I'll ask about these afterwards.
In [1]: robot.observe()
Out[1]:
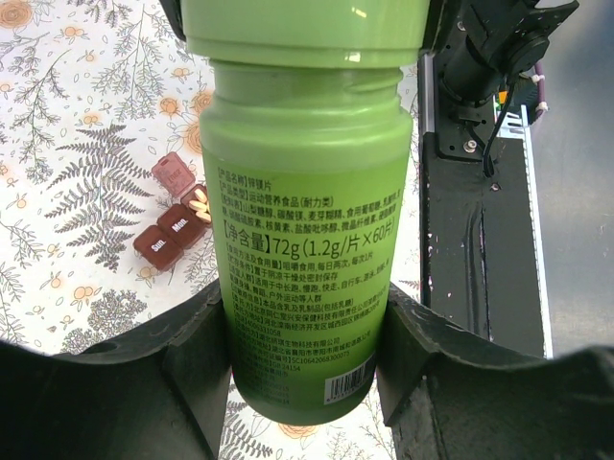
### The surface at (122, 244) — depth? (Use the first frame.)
358 millimeters

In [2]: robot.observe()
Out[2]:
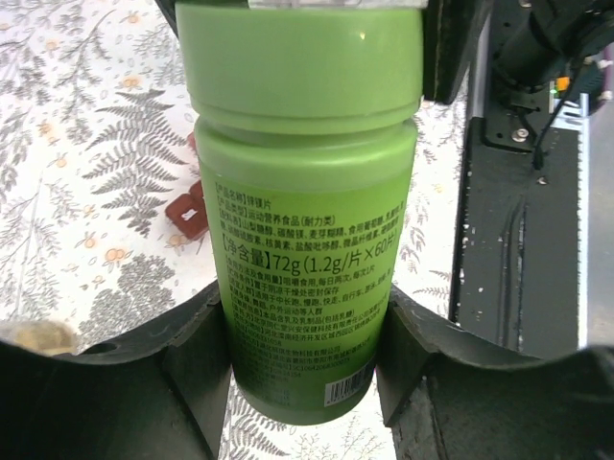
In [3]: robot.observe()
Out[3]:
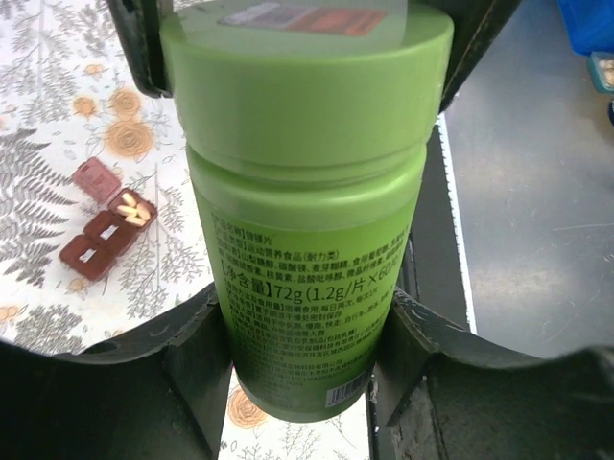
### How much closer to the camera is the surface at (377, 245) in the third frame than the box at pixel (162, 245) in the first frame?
264 millimeters

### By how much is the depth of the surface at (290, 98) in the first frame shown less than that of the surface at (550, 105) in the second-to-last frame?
336 millimeters

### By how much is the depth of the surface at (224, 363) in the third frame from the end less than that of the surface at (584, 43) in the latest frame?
445 millimeters

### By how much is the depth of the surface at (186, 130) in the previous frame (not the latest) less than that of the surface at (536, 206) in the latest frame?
100 millimeters

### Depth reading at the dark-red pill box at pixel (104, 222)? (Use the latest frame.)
334 millimeters

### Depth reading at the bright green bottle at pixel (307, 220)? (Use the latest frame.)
65 millimeters

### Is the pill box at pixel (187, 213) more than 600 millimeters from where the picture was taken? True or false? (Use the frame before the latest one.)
False

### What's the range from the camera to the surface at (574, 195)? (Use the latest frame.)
502 millimeters

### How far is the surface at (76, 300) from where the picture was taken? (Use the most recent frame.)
333 millimeters

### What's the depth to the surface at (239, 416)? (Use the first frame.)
328 millimeters

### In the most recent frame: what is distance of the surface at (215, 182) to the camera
68 millimeters

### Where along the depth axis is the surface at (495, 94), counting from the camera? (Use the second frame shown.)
404 millimeters

